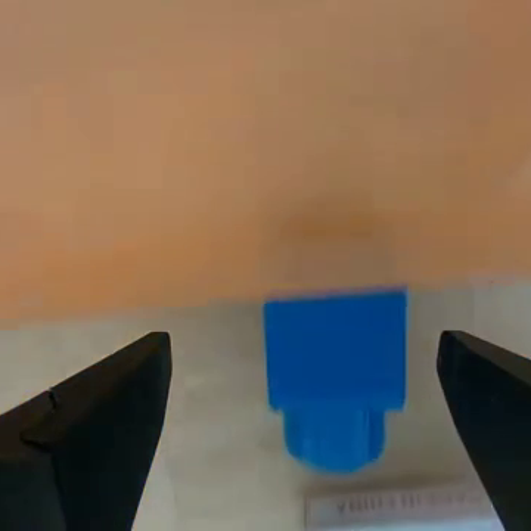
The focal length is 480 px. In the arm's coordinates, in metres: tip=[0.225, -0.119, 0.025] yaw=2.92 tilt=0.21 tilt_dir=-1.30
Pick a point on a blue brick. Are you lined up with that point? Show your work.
Blue brick: at (337, 373)
Going straight down, the gripper lands at: (303, 343)
Error right in the picture ≈ 0.008 m
Error up in the picture ≈ -0.007 m
Picture right, in the arm's axes = (cos(yaw), sin(yaw)) = (cos(2.92), sin(2.92)) = (-0.976, 0.220)
Picture up, in the arm's axes = (-sin(yaw), cos(yaw)) = (-0.220, -0.976)
Move = error right × picture right + error up × picture up = 0.008 × (-0.976, 0.220) + (-0.007) × (-0.220, -0.976) = (-0.006, 0.009) m
Goal = tip + move = (0.225, -0.119) + (-0.006, 0.009) = (0.219, -0.110) m
Distance to move = √((-0.006)² + 0.009²) = 0.011 m
Lined up (within 0.02 m)? 0.011 < 0.02, so yes
